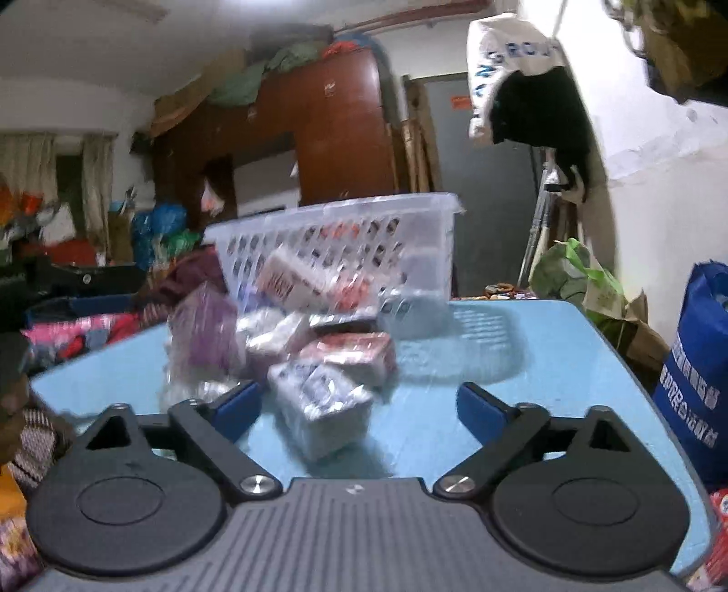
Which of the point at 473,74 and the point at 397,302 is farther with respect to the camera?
the point at 473,74

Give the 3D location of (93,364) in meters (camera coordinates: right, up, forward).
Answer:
(-0.331, -0.075, 0.320)

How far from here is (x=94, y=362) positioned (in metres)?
0.327

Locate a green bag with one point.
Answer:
(573, 278)

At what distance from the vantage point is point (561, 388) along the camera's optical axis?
0.188 m

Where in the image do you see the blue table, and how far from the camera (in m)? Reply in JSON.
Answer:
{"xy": [523, 359], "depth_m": 0.239}

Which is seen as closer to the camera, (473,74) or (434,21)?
(473,74)

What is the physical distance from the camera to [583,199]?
113.3cm

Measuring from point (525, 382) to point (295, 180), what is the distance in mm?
3284

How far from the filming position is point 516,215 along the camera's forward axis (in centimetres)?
244.5

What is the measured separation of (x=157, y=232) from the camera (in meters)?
2.882

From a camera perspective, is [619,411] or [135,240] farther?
[135,240]

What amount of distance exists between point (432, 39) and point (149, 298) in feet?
10.309

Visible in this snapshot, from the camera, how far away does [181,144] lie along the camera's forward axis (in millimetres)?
2970

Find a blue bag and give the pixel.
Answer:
(696,387)

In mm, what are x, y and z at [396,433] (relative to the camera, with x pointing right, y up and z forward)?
(20, -71, 175)

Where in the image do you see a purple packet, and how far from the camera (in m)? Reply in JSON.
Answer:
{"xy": [204, 332], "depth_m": 0.204}

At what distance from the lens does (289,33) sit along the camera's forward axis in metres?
2.349

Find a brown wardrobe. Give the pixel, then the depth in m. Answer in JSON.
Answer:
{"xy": [336, 136], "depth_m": 2.433}

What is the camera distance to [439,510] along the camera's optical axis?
0.050 m

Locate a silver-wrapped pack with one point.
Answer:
(318, 405)

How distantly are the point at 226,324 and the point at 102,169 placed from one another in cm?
424.5

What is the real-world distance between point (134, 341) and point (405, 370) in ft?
1.309
